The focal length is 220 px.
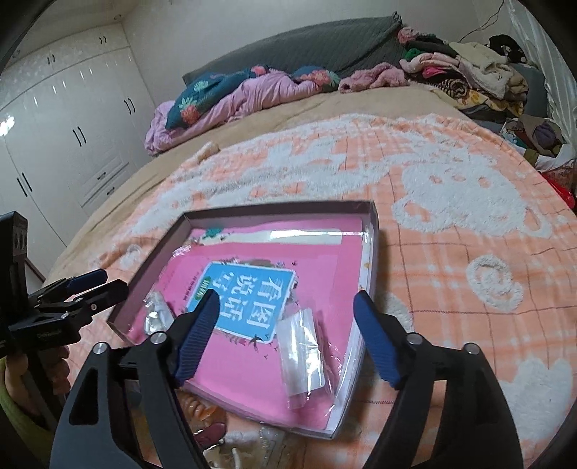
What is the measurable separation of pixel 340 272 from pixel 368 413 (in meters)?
0.14

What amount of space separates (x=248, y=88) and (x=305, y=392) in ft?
5.00

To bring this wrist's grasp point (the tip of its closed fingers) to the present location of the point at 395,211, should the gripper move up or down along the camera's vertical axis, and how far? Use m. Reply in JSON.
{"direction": "up", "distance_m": 0.069}

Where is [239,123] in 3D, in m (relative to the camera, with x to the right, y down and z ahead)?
(-0.270, -0.656, 1.137)

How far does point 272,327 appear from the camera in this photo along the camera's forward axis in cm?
19.7

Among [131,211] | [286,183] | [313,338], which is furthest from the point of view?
[131,211]

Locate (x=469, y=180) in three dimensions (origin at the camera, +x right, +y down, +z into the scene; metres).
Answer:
(0.292, -0.091, 0.255)

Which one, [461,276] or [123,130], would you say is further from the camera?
[123,130]

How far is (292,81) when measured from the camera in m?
1.19

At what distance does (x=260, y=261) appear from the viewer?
263 mm

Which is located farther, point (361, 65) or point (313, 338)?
point (361, 65)

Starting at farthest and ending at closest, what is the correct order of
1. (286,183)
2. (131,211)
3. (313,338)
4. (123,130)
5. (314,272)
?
(123,130) → (131,211) → (286,183) → (314,272) → (313,338)

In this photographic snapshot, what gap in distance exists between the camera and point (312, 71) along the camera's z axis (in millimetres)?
1127

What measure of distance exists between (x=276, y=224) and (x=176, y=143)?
4.857 feet

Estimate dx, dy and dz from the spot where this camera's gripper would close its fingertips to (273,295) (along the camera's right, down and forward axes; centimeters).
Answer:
(-1.5, 2.3, 9.2)

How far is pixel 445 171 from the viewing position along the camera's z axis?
0.29 meters

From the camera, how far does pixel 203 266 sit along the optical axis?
0.938 ft

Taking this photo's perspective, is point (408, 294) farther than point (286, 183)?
No

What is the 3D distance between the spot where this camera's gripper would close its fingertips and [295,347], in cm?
6.0

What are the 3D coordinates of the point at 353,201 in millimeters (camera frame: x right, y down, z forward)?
(77, -40, 243)

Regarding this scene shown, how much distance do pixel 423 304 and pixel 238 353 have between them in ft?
0.57

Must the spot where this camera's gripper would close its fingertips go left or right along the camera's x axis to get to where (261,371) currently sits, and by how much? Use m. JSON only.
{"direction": "left", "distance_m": 0.023}

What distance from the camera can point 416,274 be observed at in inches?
7.32

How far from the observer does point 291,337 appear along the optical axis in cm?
16.9

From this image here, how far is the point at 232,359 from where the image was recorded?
0.18 metres

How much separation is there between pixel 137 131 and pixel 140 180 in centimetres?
173.4

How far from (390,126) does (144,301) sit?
65.5cm
